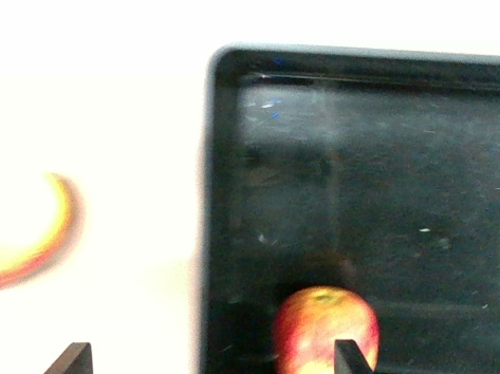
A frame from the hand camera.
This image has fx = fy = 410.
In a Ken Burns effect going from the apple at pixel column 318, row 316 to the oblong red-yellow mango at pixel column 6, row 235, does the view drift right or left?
left
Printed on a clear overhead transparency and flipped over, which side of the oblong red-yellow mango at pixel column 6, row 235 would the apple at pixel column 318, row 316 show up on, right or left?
left
